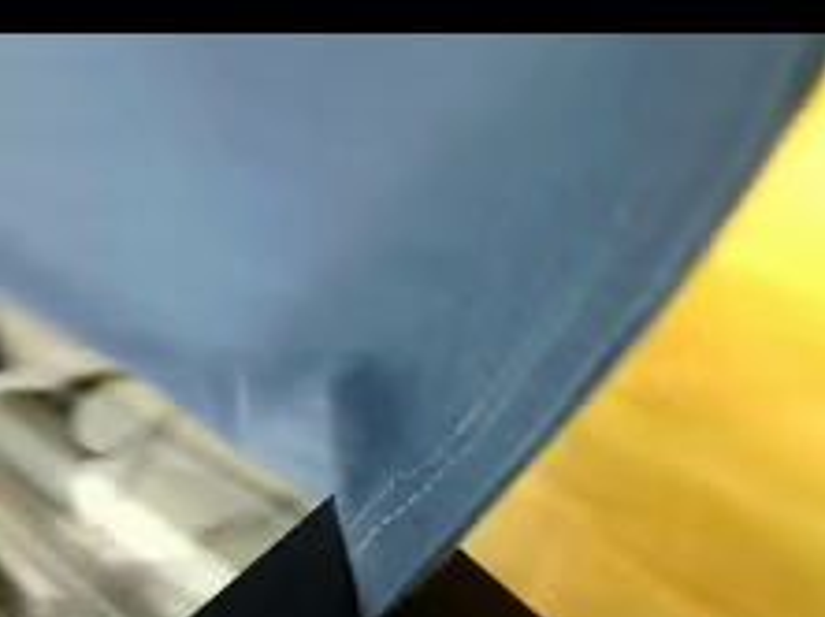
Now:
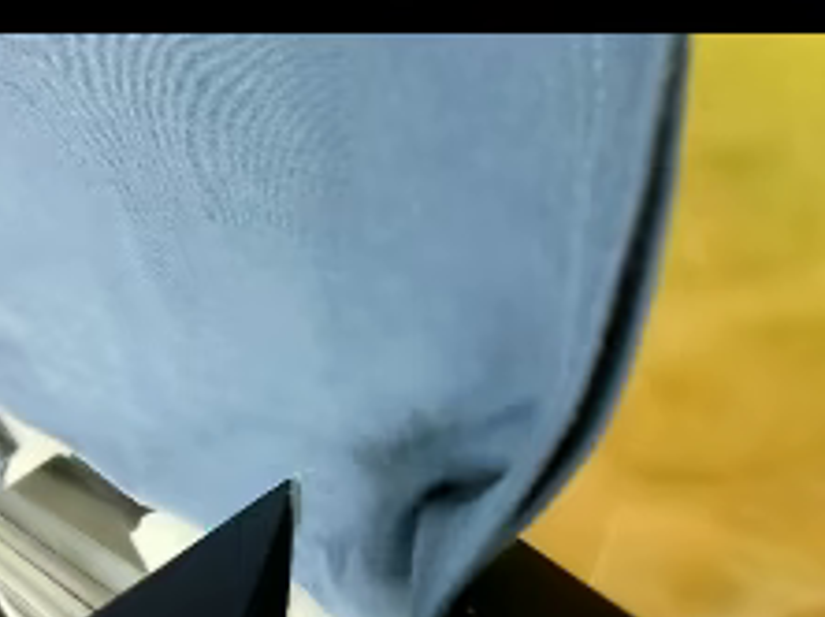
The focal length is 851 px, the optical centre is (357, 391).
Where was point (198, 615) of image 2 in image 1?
on the gripper
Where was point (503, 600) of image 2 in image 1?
on the gripper
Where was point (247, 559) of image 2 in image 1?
on the gripper
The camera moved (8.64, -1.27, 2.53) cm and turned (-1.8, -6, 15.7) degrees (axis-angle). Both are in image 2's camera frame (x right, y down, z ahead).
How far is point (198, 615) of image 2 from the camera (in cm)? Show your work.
In image 1: it moves with the camera, so can't triangulate
Depth by eye ≈ 13.0 cm
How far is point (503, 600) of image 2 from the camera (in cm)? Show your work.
In image 1: it moves with the camera, so can't triangulate
Depth by eye ≈ 13.9 cm
